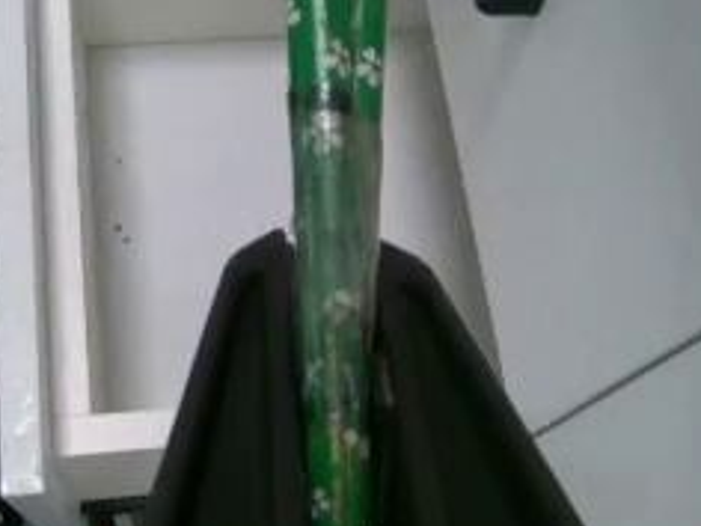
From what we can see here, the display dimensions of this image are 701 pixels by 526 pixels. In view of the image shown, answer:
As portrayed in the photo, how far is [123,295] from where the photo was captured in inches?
23.34

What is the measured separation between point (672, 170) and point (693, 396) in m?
0.061

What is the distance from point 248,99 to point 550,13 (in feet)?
1.068

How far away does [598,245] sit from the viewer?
321 millimetres

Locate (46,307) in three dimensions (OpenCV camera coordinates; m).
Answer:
(-0.143, 0.021, 0.437)

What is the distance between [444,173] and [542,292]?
273 mm

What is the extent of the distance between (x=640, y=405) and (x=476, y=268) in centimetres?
31.5

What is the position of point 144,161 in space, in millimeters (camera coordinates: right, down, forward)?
(-138, -65, 624)

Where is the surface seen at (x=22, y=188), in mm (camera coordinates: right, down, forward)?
(-149, -33, 422)

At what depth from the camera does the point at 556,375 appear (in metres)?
0.358

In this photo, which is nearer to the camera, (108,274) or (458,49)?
(458,49)

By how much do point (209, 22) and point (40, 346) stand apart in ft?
1.017

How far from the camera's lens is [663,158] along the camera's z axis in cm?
27.7

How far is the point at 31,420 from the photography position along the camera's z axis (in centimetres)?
38.3

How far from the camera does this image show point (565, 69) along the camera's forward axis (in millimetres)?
336

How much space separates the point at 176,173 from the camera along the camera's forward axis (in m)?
0.621

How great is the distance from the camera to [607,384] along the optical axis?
0.319m

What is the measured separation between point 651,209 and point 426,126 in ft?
1.199

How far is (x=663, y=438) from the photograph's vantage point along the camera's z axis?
284 mm
